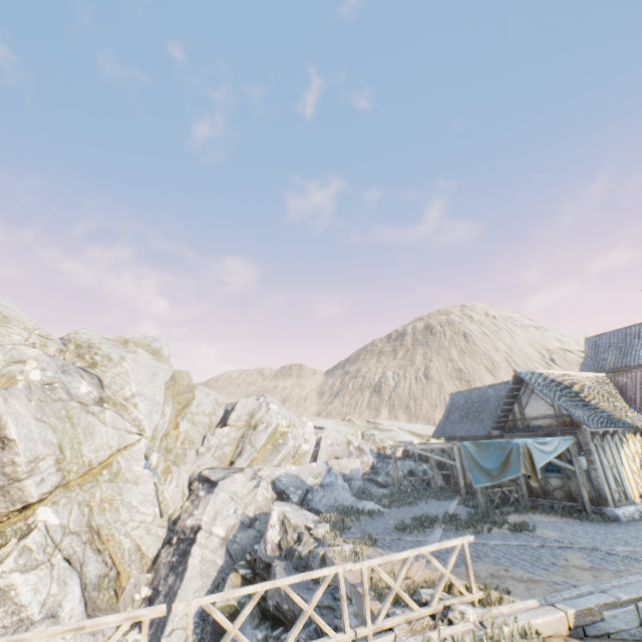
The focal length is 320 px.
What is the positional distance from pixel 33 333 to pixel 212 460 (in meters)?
13.9

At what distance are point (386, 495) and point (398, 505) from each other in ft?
8.74

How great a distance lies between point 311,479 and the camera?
767 inches

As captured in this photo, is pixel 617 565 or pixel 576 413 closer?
pixel 617 565

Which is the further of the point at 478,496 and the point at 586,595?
the point at 478,496

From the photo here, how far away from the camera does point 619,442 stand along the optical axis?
570 inches

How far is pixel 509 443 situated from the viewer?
1347 centimetres

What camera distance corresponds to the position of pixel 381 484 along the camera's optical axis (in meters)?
22.2

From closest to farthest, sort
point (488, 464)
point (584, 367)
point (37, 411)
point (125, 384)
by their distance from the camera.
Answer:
point (488, 464)
point (37, 411)
point (125, 384)
point (584, 367)

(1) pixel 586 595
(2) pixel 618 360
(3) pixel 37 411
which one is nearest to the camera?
(1) pixel 586 595

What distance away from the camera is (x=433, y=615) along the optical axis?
625cm

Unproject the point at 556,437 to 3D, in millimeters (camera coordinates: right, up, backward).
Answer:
(10070, -5003, -13742)

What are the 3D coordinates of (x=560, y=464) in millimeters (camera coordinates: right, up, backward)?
(10021, -6029, -13445)

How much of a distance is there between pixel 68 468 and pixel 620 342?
3411 cm

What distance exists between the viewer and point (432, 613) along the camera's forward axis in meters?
6.29

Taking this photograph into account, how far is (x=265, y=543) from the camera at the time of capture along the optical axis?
13.2m

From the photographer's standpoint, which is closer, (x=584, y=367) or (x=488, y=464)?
(x=488, y=464)

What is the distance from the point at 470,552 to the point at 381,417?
6906 cm

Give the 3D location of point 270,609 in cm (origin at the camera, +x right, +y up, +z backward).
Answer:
(-181, -1033, -1150)

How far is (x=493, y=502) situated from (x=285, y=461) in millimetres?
12176

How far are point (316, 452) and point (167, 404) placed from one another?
1111 centimetres

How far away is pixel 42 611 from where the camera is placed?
11617mm

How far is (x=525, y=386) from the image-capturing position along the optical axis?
16781mm
